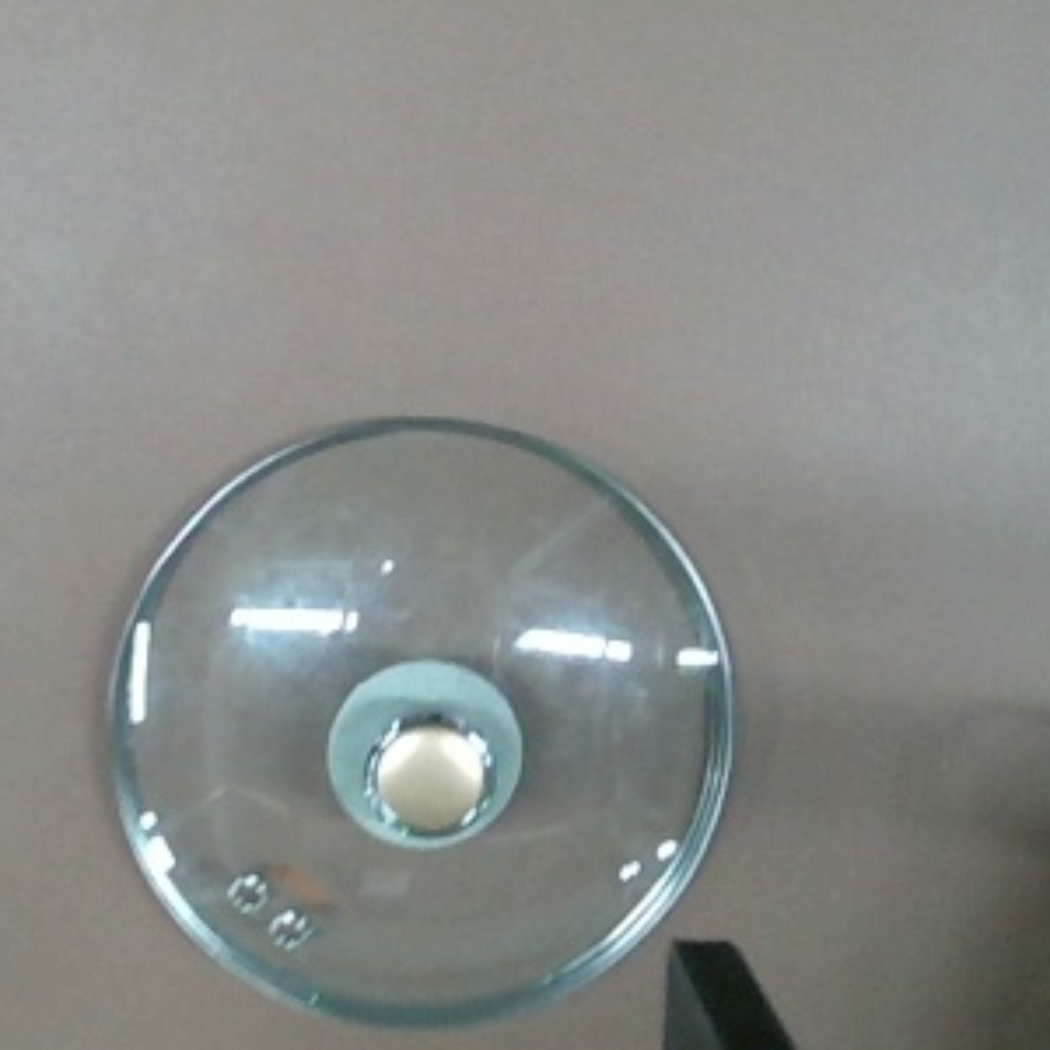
The real width of the lid @ 425,694 is roughly 24 cm.
The camera is separated from the lid @ 425,694 by 49 cm.
